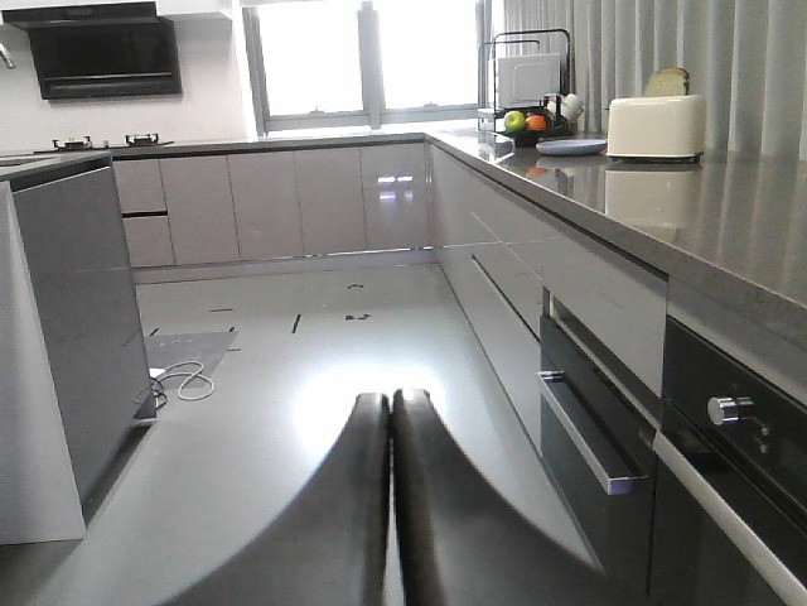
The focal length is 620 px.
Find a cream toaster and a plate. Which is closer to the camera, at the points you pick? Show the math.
Cream toaster: at (656, 125), depth ≈ 148.6 cm
Plate: at (570, 147), depth ≈ 183.4 cm
Depths: 148.6 < 183.4
Closer to the camera: cream toaster
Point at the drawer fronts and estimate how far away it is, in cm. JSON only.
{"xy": [580, 417], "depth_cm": 123.7}
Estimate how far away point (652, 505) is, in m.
0.950
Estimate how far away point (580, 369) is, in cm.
124.6
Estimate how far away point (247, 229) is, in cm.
381.3
